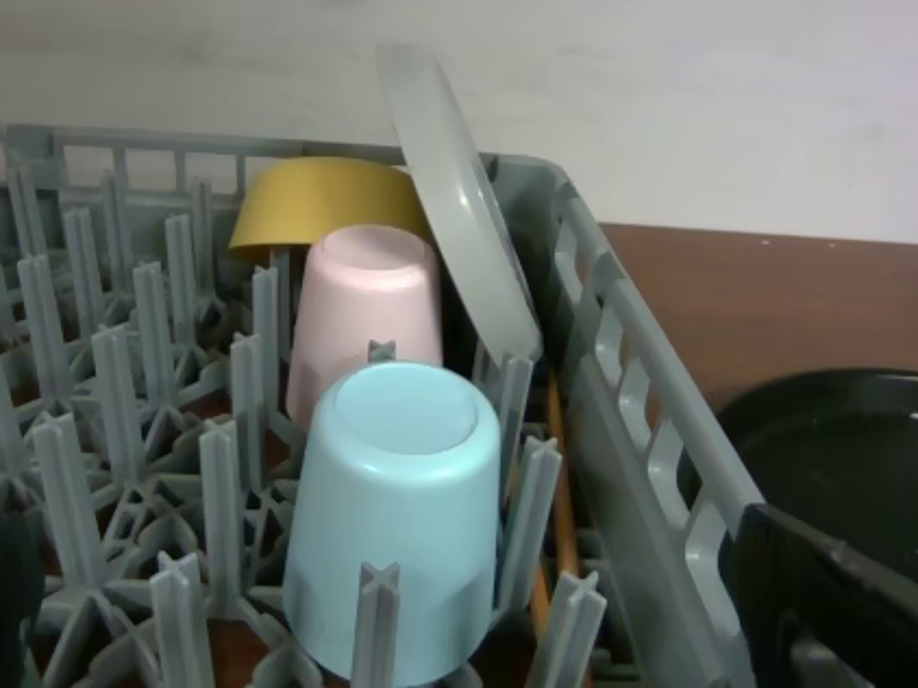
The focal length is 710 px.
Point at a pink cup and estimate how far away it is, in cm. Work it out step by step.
Position in the image: (368, 303)
Endpoints: (296, 327), (440, 327)
Span in the image = 440 - 296 = 144 px
Real span ≈ 6.3 cm
Distance = focal length × real span / span in the image = 710 × 6.3 / 144 = 31.1 cm
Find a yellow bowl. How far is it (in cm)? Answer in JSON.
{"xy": [314, 197], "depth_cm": 35.9}
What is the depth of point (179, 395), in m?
0.363
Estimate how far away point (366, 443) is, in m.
0.204
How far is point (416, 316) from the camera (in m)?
0.295
